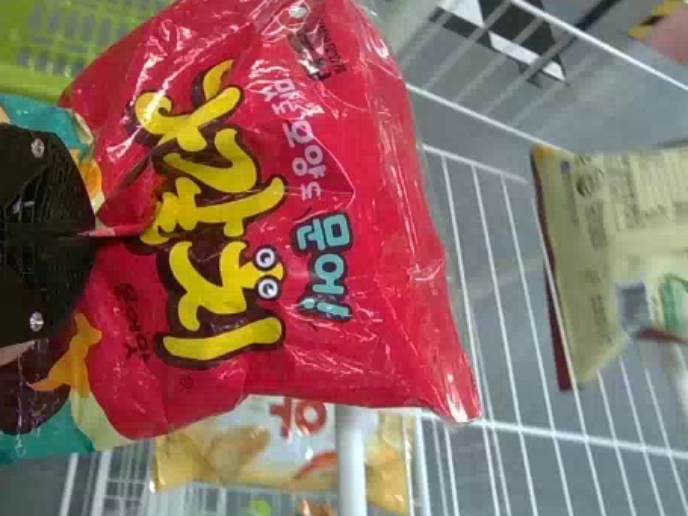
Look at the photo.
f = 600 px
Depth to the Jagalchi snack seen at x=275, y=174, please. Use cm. 16.7
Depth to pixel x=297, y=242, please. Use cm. 17.0
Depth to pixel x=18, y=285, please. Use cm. 13.0
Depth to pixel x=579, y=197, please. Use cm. 35.9
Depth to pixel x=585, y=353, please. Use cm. 34.3
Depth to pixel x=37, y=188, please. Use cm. 13.7
